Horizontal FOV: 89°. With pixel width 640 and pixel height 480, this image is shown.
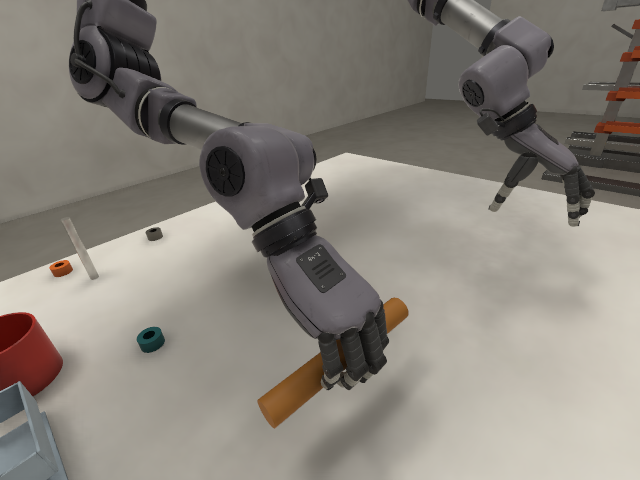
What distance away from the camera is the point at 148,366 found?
48.4 cm

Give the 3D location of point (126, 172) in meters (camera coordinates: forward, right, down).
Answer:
(3.606, -2.150, -0.750)

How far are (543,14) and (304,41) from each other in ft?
13.846

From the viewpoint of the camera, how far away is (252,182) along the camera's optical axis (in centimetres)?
27.8

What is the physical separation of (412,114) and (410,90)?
1158 millimetres

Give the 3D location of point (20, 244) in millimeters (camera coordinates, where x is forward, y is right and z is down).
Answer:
(2613, -2411, 36)

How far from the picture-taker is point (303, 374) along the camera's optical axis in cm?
32.2

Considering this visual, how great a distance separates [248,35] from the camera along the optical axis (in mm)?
4136

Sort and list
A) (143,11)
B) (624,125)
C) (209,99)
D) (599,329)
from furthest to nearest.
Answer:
(209,99) > (624,125) > (599,329) > (143,11)

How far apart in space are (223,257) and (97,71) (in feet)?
1.362

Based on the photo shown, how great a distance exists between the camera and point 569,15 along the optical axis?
533.7 cm

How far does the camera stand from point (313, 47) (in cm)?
494.5

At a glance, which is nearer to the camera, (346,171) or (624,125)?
(346,171)

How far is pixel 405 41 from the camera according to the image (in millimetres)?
6586

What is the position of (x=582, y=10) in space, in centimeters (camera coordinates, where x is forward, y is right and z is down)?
(521.4, 421.6, -368.6)

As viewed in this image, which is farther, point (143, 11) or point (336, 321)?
point (143, 11)

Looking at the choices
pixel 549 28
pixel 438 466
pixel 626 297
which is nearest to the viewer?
pixel 438 466

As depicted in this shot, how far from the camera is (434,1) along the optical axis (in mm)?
560

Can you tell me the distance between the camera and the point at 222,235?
0.821 meters

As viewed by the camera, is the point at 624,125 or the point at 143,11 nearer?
the point at 143,11

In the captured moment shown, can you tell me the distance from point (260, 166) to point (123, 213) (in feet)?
10.813

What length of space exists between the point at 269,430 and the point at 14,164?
3.800 m

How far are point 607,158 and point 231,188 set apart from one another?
4419 millimetres
